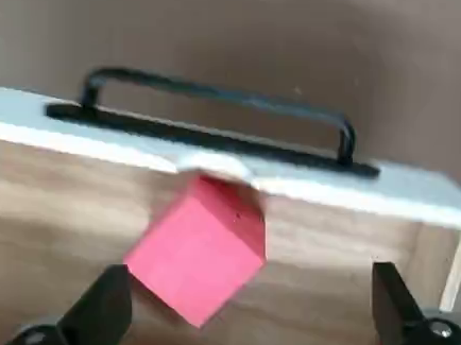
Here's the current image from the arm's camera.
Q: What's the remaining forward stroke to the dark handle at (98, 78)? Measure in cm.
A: 9.5 cm
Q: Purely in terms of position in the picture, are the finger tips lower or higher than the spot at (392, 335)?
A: Higher
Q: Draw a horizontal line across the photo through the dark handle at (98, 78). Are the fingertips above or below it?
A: Below
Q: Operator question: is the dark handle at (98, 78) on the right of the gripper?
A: No
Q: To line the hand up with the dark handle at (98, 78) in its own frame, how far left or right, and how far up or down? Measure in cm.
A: 9.8 cm to the left, then 7.0 cm up
